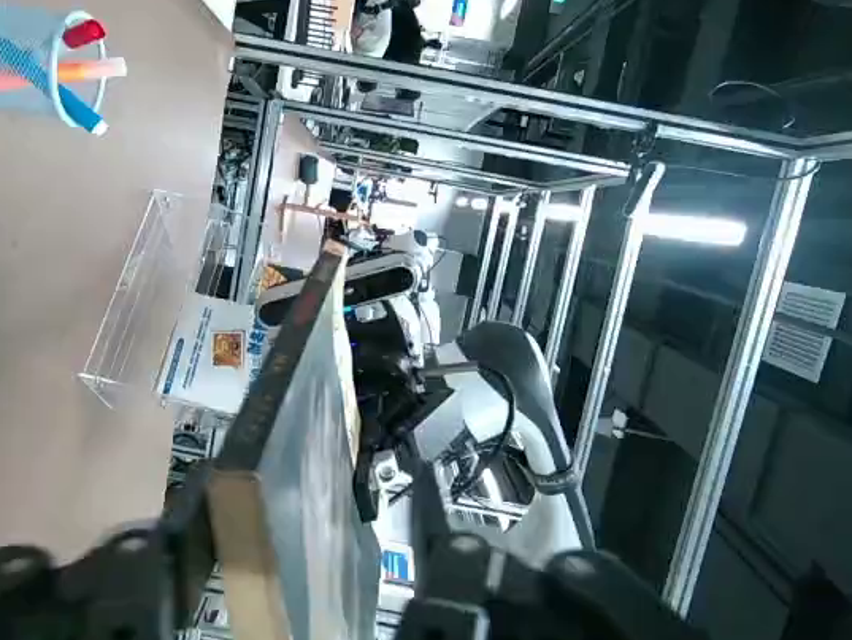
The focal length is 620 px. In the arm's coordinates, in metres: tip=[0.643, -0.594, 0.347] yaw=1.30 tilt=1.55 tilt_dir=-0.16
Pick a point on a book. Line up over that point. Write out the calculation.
Book: at (305, 454)
Going straight down, the gripper lands at: (307, 485)
Offset right in the image ≈ 0.007 m
Offset up in the image ≈ -0.003 m
Image right, in the arm's axes = (cos(yaw), sin(yaw)) = (cos(1.30), sin(1.30)) = (0.267, 0.964)
Image up, in the arm's axes = (-sin(yaw), cos(yaw)) = (-0.964, 0.267)
Move = offset right × image right + offset up × image up = 0.007 × (0.267, 0.964) + (-0.003) × (-0.964, 0.267) = (0.005, 0.006) m
Goal = tip + move = (0.643, -0.594) + (0.005, 0.006) = (0.648, -0.588) m
Length of the move = √(0.005² + 0.006²) = 0.008 m
Lined up before the move (within 0.02 m)? 0.008 < 0.02, so yes
